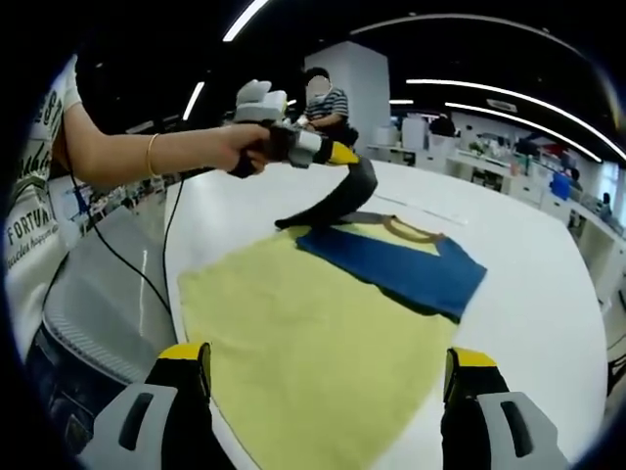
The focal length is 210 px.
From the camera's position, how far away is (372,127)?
2.69m

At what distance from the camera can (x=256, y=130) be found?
0.695 ft

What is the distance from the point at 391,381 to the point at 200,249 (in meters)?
0.41

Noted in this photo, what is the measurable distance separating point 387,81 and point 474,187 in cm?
328.4

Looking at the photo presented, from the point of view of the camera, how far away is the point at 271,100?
21.4 centimetres

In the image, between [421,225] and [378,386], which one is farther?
[421,225]

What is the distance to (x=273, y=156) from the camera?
0.808ft

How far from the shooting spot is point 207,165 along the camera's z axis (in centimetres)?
21.3

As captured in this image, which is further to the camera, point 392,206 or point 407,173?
point 407,173

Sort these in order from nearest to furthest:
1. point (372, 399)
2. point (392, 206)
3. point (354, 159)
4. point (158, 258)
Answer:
point (372, 399) < point (354, 159) < point (158, 258) < point (392, 206)

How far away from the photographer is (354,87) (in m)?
2.25

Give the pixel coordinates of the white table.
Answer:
(548, 294)

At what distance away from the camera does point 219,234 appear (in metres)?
0.43

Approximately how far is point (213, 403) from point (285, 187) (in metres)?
0.69

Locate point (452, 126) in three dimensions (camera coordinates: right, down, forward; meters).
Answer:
(2.625, -2.588, 3.085)

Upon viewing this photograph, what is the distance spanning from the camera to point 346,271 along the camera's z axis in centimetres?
29.6

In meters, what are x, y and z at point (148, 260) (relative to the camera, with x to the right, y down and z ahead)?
(-0.397, 0.018, 0.344)

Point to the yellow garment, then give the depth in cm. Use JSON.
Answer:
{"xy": [313, 343], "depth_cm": 19.9}

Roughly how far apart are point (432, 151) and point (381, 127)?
75.4 cm
